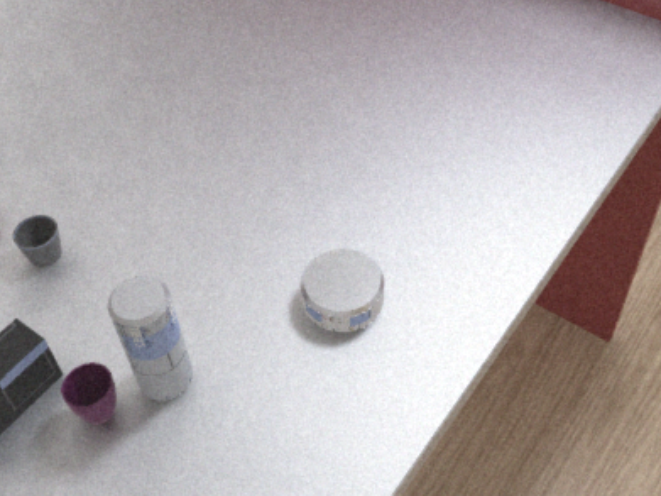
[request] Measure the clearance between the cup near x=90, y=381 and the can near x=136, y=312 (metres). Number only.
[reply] 0.018
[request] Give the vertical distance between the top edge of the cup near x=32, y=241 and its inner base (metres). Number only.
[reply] 0.036
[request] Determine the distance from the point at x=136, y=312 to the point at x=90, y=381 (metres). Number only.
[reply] 0.130
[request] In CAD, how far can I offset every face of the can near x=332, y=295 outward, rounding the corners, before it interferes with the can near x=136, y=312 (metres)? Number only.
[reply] 0.123
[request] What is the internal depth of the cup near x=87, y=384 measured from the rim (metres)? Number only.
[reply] 0.045
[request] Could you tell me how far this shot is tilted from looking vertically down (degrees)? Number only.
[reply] 38
